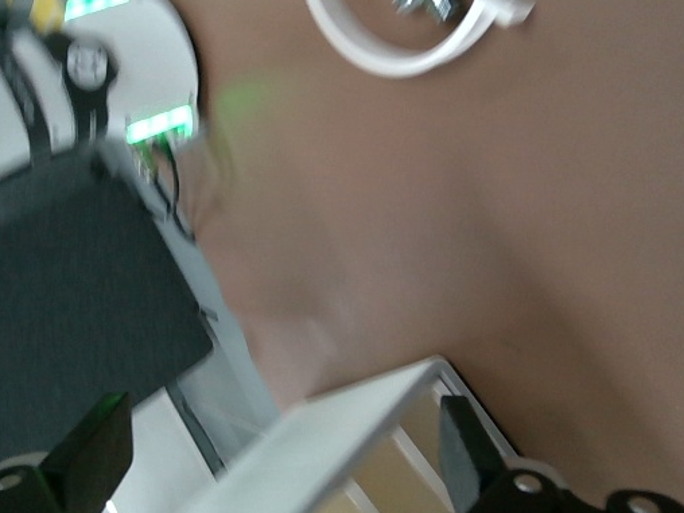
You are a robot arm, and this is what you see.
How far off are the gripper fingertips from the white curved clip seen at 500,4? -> I estimate 0.259 m.
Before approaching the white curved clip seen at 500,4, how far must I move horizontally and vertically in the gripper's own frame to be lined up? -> It's 0.115 m to the right and 0.177 m up in the gripper's frame.
